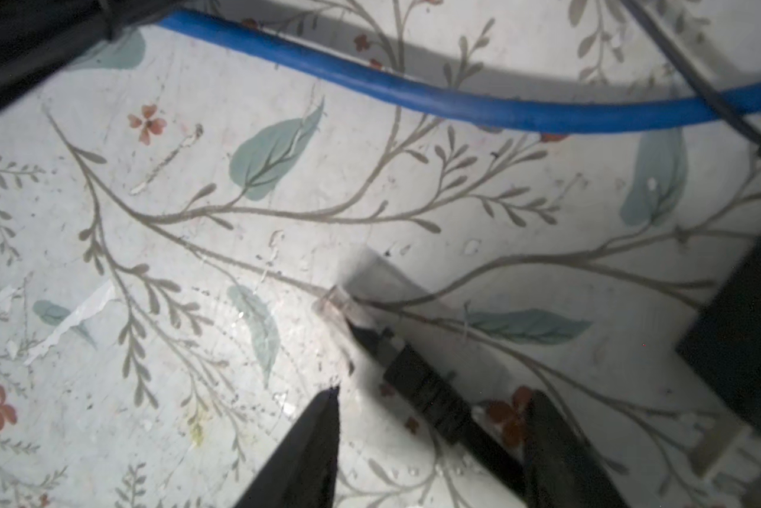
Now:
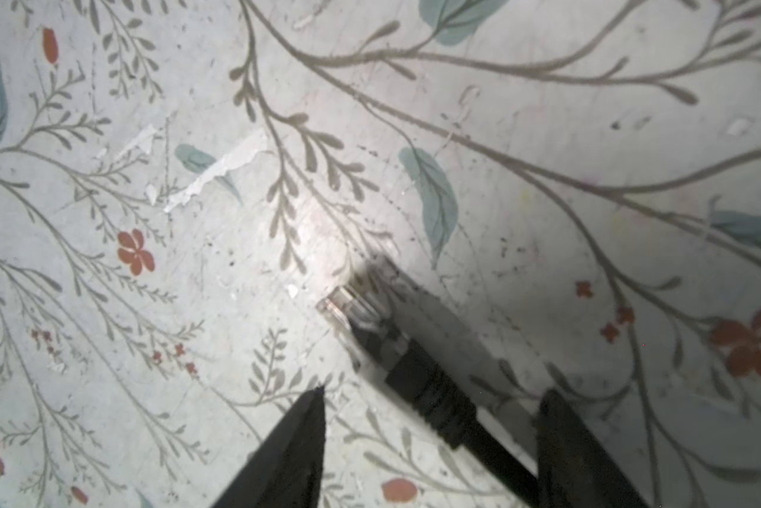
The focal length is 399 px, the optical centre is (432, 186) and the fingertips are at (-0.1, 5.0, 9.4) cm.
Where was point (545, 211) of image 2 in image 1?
[347, 327]
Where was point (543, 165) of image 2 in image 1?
[339, 290]
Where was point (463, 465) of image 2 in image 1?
out of view
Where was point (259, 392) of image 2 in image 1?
out of view
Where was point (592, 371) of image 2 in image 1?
[404, 461]
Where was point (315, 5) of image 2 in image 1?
[147, 174]
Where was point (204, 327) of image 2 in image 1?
[67, 473]
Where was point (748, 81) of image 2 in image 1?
[471, 212]
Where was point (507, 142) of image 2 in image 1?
[310, 273]
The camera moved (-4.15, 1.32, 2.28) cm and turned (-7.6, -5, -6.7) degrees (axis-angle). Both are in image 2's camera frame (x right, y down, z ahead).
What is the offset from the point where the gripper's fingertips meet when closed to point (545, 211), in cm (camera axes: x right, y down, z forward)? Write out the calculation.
Match in image 1: (347, 327)
Lens distortion: small
Without the rotation = (347, 327) rotated by (7.6, 5, 6.7) degrees = (373, 260)
Shift in x = 373 - 545 = -172 px
Pixels from centre = 373 - 432 = -59 px
Depth = (focal length × move right - pixels from centre × move ahead) / shift = (399 × (-4.15) - (-59) × 2.28) / (-172) = (-1655.85 - (-134.52)) / (-172) = -1521.33 / (-172) = 8.8 cm
Right of the camera = (x - centre x) × depth / focal length = (545 - 432) × 8.8 / 399 = 2.5 cm
Down from the camera = (y - centre y) × depth / focal length = (211 - 186) × 8.8 / 399 = 0.6 cm
From the fingertips = (right, down, depth) - fingertips = (2.5, 0.6, 8.8) - (-0.1, 5.0, 9.4) = (2.6, -4.4, -0.6) cm
Between the fingers? no
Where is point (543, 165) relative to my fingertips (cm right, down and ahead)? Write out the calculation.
Match in image 1: (339, 290)
Lens distortion: small
Without the rotation = (339, 290) rotated by (7.6, 5, 6.7) degrees = (369, 225)
Shift in x = 369 - 543 = -174 px
Pixels from centre = 369 - 432 = -63 px
Depth = (focal length × move right - pixels from centre × move ahead) / shift = (399 × (-4.15) - (-63) × 2.28) / (-174) = (-1655.85 - (-143.64)) / (-174) = -1512.21 / (-174) = 8.7 cm
Right of the camera = (x - centre x) × depth / focal length = (543 - 432) × 8.7 / 399 = 2.4 cm
Down from the camera = (y - centre y) × depth / focal length = (165 - 186) × 8.7 / 399 = -0.5 cm
From the fingertips = (right, down, depth) - fingertips = (2.4, -0.5, 8.7) - (-0.1, 5.0, 9.4) = (2.5, -5.5, -0.7) cm
Between the fingers? no
